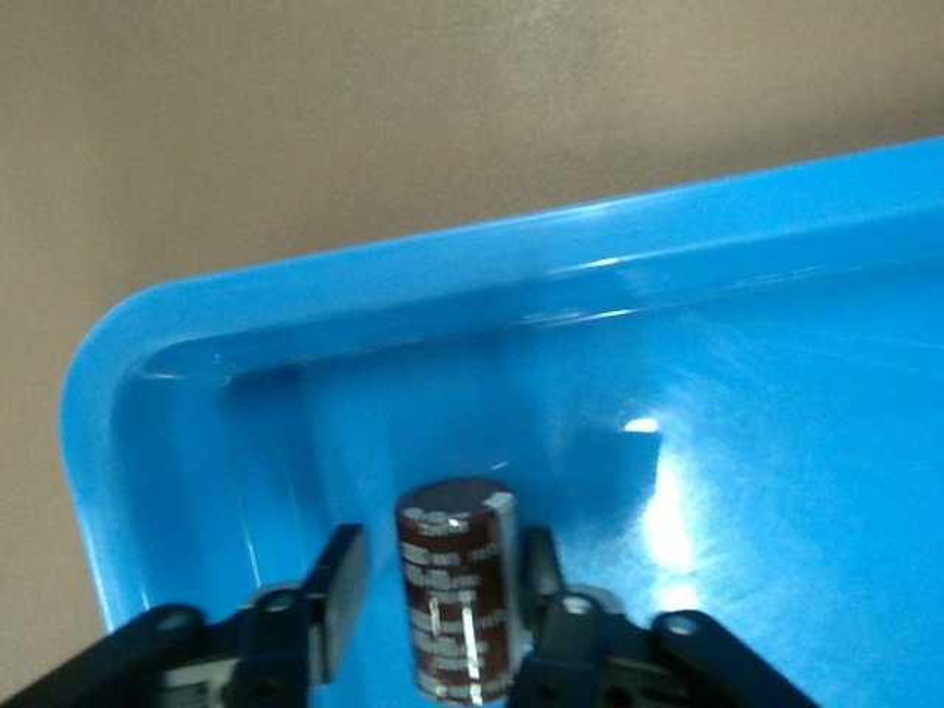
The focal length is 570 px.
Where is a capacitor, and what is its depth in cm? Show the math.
Location: (459, 589)
Opposite edges: (405, 599), (518, 586)
Apparent span = sqrt((518 - 405)^2 + (599 - 586)^2) = 114 px
Real span ≈ 2.6 cm
Depth = focal length * real span / apparent span = 570 * 2.6 / 114 = 13.0 cm
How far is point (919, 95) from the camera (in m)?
0.135
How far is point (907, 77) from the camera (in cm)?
13.4
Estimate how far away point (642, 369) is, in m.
0.146
